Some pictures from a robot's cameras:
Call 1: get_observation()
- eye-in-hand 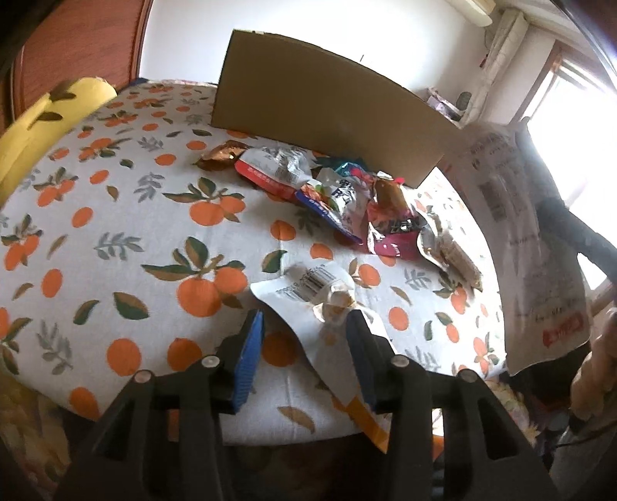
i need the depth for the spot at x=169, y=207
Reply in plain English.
Roughly 5.9 in.
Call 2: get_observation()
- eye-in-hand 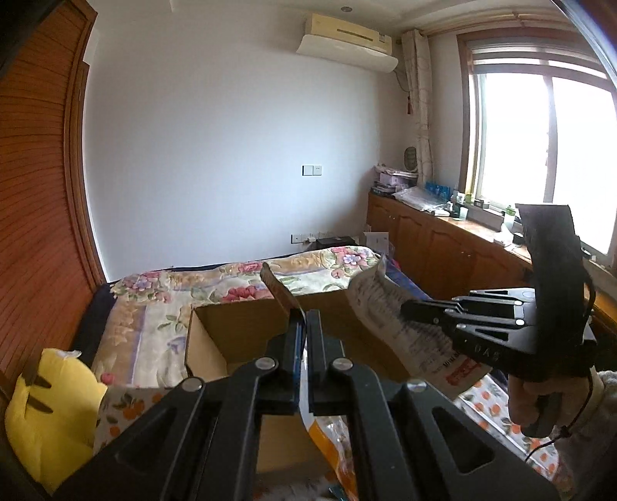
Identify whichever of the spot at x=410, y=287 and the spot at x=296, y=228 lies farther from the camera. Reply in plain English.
It would be the spot at x=296, y=228.
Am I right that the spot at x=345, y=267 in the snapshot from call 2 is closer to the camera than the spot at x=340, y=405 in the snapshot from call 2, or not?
no
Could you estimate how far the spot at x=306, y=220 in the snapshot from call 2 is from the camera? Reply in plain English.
Looks like 81.7 in.
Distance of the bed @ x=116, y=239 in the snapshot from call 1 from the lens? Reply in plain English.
Its depth is about 4.7 in.
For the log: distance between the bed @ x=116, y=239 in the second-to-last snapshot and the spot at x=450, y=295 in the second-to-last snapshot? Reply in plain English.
Estimated: 11.6 in.
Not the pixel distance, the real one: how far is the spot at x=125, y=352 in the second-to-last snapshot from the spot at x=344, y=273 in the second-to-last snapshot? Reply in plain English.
That's roughly 5.6 in.
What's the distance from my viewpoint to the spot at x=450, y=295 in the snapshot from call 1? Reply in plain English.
Looks like 8.3 in.
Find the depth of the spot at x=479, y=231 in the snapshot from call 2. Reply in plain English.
The depth is 46.7 in.
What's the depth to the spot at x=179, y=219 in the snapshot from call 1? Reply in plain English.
Roughly 5.8 in.
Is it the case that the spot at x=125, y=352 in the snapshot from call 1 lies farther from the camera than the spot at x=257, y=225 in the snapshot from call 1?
no
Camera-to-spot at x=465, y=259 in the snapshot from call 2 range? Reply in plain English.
About 48.8 in from the camera.
